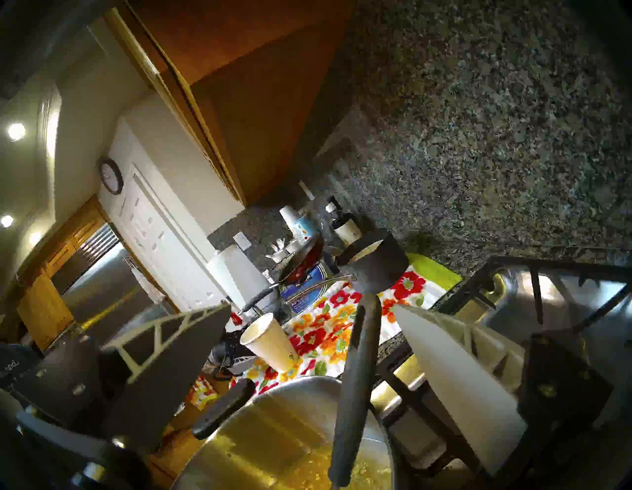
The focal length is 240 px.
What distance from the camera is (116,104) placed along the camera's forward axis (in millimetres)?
1298

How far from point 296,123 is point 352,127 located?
0.212 metres

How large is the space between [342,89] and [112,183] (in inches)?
80.83

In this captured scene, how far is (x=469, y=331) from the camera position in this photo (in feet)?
0.228

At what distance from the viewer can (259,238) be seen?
156.5 cm

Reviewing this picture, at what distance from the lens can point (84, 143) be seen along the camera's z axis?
135.4cm

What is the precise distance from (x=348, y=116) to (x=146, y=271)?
2.289 meters

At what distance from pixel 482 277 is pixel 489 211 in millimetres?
121

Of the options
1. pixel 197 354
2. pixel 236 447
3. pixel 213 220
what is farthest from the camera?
pixel 213 220

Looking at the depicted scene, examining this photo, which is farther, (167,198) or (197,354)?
(167,198)

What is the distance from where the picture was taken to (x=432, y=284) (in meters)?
0.420

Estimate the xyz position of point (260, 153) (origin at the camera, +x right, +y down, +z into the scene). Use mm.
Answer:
(-158, -274, 721)

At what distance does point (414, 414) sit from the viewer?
0.759 feet

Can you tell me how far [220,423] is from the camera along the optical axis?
22.0 centimetres

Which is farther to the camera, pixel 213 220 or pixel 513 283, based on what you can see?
pixel 213 220

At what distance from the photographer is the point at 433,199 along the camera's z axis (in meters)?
0.474

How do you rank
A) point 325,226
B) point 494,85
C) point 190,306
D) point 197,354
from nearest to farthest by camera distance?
point 197,354 → point 494,85 → point 325,226 → point 190,306

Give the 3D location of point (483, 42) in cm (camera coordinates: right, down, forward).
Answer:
(19.1, -22.4, 20.6)

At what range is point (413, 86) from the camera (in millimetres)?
335

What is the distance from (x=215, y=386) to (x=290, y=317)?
203.3 cm

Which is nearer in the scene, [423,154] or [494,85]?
[494,85]

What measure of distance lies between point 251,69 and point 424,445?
501 millimetres

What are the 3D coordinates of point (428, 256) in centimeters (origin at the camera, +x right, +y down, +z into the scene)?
(26.1, 3.0, 52.2)
